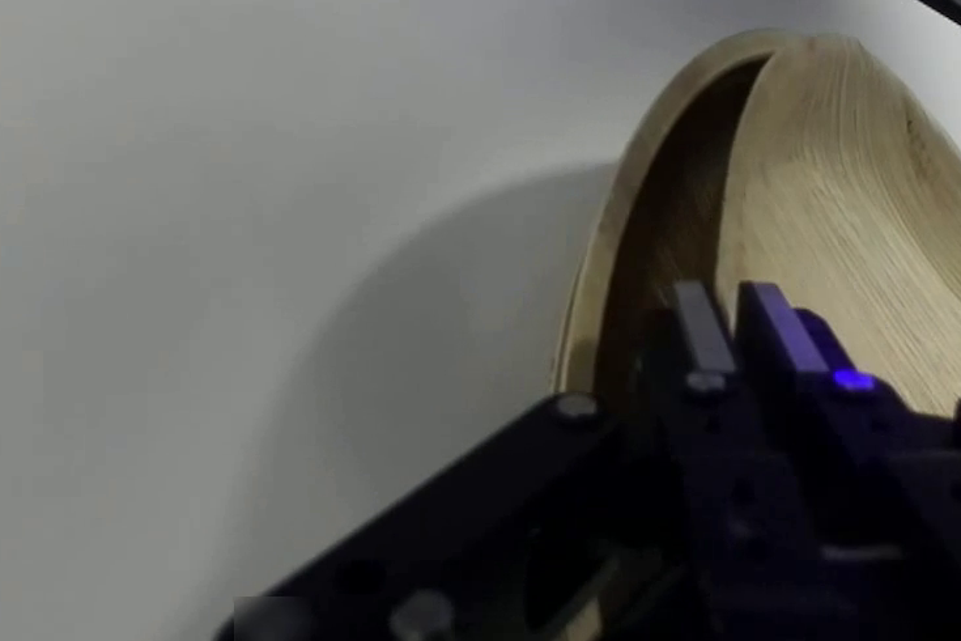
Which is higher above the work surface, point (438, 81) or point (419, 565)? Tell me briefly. Point (419, 565) is higher.
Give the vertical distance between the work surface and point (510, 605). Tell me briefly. It's 97 millimeters up.
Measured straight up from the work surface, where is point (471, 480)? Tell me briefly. It's 96 millimeters up.
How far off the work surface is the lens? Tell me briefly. The camera is at 189 millimeters.
